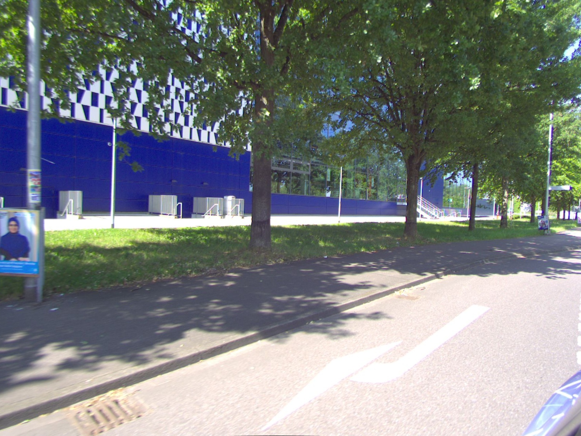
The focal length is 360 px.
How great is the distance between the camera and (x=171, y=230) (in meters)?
13.6

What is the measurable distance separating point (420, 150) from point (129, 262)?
1370 cm

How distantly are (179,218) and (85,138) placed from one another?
21.0 ft

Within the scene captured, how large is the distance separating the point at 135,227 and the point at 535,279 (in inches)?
517

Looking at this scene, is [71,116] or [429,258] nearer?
[71,116]

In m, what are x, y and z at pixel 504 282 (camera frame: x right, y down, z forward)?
(4.73, 1.38, 8.16)

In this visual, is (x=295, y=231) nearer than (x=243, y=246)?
No

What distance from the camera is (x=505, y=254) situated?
1326cm

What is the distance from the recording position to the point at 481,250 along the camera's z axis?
13871 mm

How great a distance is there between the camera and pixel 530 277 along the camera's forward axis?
896 cm

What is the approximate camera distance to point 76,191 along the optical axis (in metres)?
16.2

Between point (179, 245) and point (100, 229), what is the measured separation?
3415mm

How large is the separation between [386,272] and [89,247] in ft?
24.6

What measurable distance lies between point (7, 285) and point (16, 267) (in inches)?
37.4

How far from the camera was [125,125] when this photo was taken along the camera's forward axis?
7.13 m

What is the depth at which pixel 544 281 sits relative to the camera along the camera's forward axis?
839 cm

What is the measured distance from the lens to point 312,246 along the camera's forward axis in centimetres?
1255

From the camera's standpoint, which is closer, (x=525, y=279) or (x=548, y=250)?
(x=525, y=279)

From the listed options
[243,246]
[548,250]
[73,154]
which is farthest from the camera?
[73,154]

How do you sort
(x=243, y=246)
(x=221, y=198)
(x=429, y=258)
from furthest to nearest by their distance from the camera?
(x=221, y=198)
(x=429, y=258)
(x=243, y=246)

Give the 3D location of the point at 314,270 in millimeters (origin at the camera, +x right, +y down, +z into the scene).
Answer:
(541, 1159, 8364)

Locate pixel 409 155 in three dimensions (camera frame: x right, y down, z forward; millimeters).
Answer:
(5195, -2647, 16012)

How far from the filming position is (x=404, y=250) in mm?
13319
